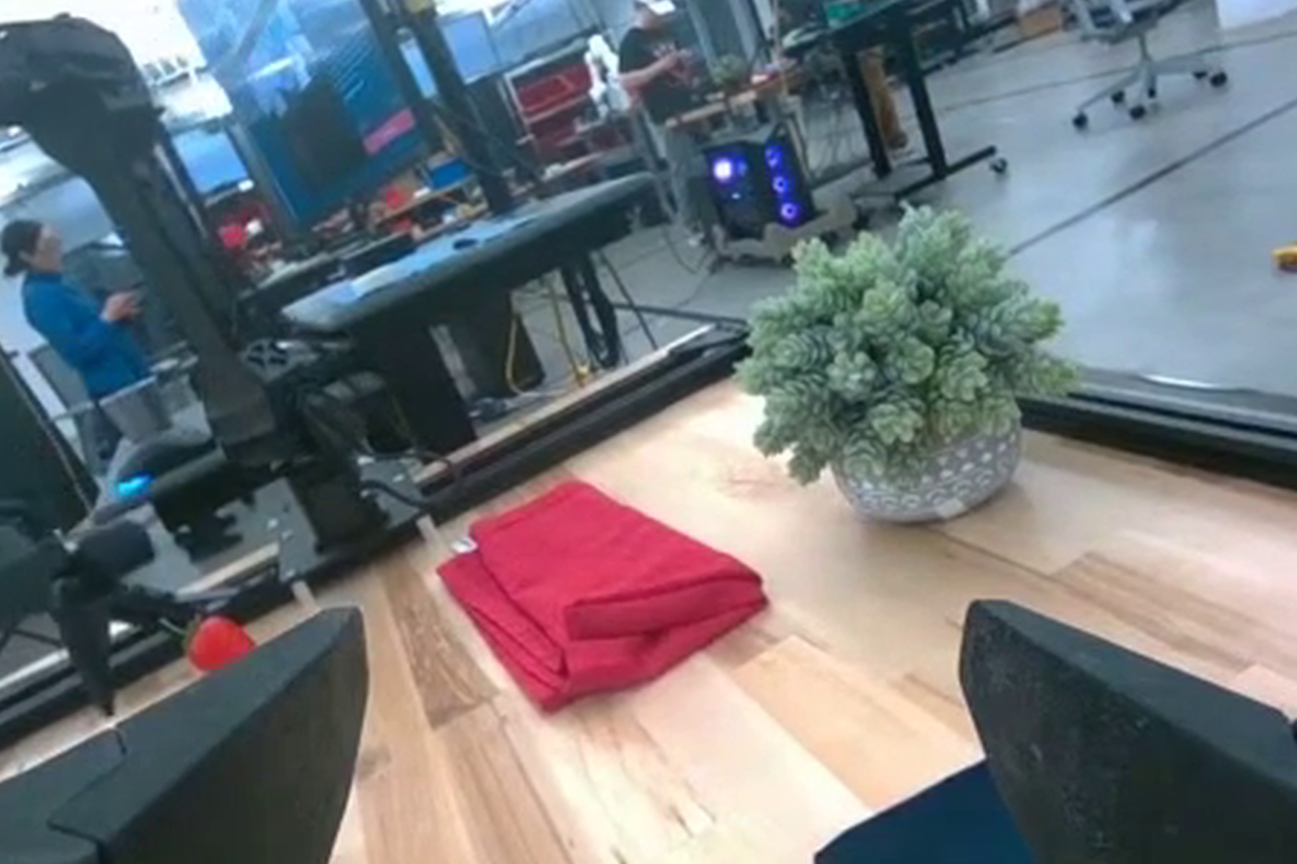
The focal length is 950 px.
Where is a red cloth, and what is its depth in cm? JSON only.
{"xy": [588, 603], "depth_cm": 46.5}
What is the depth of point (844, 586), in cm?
45.7
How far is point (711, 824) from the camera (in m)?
0.35
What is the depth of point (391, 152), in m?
1.08
